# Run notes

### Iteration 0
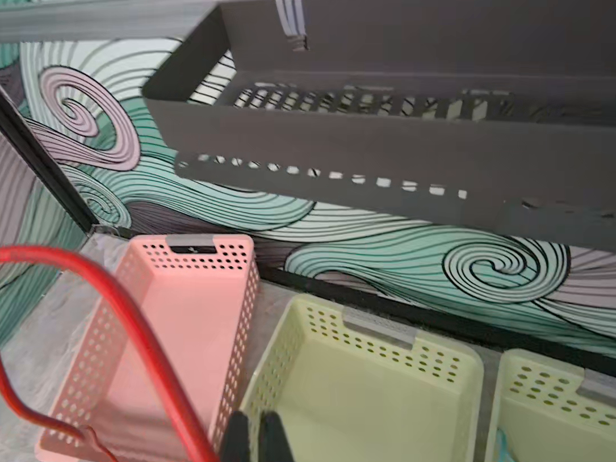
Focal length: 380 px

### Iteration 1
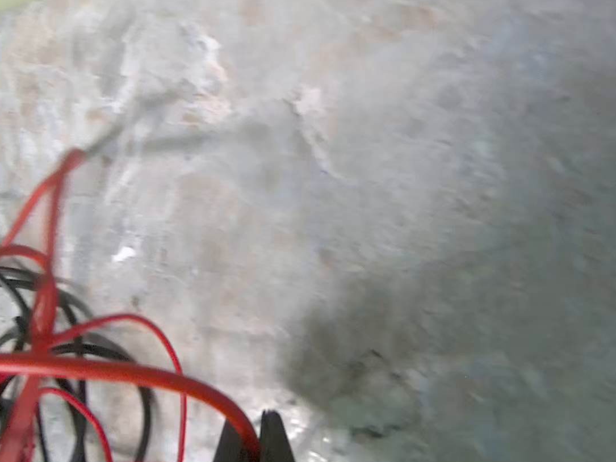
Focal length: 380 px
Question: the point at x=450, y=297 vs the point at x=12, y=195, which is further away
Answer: The point at x=12, y=195

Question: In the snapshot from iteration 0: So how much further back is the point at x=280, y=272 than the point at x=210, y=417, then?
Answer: About 150 mm

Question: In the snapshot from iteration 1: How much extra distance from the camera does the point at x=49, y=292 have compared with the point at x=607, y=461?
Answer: About 50 mm

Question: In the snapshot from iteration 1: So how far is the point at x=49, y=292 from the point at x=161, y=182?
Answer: About 67 mm

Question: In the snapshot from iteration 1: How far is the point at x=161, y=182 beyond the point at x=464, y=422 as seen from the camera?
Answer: About 25 mm

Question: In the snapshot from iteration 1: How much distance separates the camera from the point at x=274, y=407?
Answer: About 113 mm

